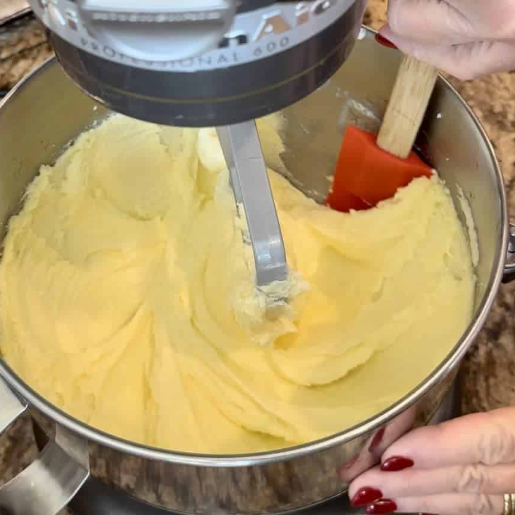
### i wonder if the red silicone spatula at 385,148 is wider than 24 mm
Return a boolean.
True

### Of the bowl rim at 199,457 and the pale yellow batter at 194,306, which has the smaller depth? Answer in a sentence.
The bowl rim is nearer the lens.

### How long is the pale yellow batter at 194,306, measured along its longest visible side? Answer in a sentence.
I'd put the pale yellow batter at 194,306 at 235 mm.

